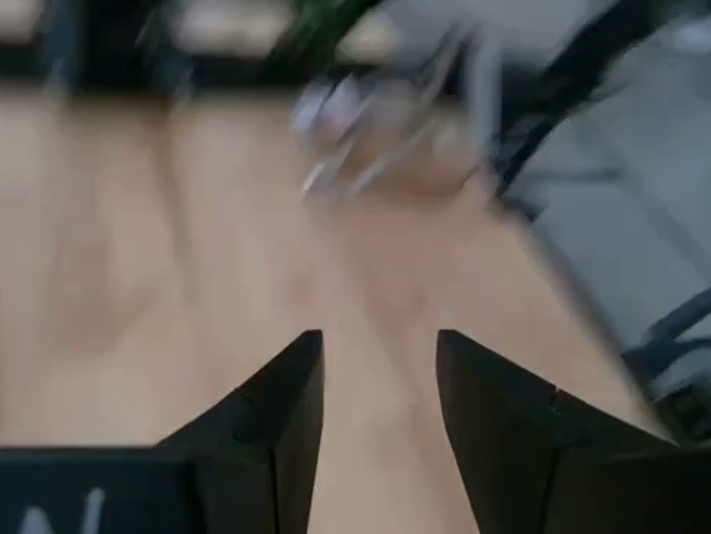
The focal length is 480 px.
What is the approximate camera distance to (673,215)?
223.3cm

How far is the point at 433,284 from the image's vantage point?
1.320ft

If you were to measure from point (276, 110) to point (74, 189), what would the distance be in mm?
208

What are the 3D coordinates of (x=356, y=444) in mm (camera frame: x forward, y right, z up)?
(302, 0, -112)

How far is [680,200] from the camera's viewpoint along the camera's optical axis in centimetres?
234.2

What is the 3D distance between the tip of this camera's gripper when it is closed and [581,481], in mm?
58

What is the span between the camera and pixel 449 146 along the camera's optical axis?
476 mm

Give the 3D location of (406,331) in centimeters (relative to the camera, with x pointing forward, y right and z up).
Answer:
(36.6, 3.8, -4.9)

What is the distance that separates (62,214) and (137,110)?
13.5 centimetres

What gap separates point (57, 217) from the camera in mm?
335

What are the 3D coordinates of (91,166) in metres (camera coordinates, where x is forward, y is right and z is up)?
(0.372, -0.210, 0.079)

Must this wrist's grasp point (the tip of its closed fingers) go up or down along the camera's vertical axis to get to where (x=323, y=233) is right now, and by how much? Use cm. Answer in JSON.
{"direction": "up", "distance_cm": 4.8}

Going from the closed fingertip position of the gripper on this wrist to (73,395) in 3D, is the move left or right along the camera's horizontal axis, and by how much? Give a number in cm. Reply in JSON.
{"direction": "left", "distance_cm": 16.9}

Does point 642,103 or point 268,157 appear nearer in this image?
point 268,157

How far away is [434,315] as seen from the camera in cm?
38.3

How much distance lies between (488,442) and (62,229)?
0.345 m

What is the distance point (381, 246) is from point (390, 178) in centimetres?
8.4

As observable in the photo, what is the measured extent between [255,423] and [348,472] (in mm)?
249

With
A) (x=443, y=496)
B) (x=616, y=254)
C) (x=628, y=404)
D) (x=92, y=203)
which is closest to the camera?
(x=443, y=496)

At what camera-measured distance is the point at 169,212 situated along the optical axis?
14.47 inches

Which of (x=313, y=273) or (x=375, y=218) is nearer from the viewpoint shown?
(x=313, y=273)

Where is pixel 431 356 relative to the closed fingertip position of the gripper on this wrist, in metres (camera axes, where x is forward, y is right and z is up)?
(0.249, 0.050, -0.047)

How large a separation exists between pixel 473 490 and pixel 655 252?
2.273 metres

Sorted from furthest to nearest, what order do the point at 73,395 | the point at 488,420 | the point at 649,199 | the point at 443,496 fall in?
1. the point at 649,199
2. the point at 443,496
3. the point at 73,395
4. the point at 488,420

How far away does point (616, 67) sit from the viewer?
2.229 ft

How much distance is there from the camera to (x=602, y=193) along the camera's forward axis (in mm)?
2174

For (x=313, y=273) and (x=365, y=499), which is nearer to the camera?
(x=365, y=499)
